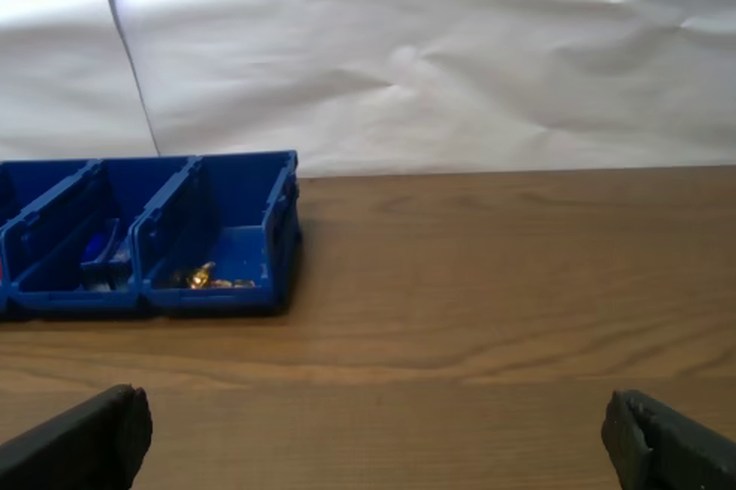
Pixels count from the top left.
Give the along-axis distance from the fingertip plane to the tray at pixel (243, 244). Answer in centimeters. Answer: 34.4
Is the tray at pixel (243, 244) left or right of the robot hand? Answer: left
